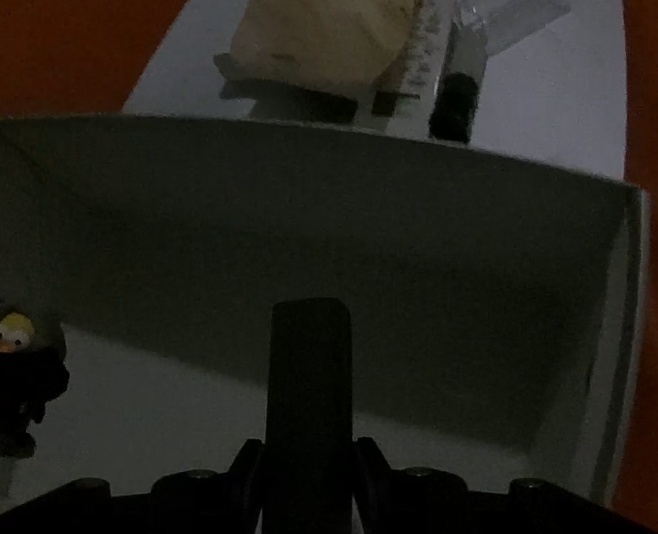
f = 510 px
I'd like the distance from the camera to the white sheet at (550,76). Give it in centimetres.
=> 28.5
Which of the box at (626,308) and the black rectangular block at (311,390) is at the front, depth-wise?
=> black rectangular block
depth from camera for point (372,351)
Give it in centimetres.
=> 26.8
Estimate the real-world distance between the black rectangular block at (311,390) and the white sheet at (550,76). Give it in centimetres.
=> 26.3
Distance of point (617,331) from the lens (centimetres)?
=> 15.3
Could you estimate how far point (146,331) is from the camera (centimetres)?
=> 30.7
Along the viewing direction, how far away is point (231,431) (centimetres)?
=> 27.1
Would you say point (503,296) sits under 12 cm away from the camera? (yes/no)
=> No.
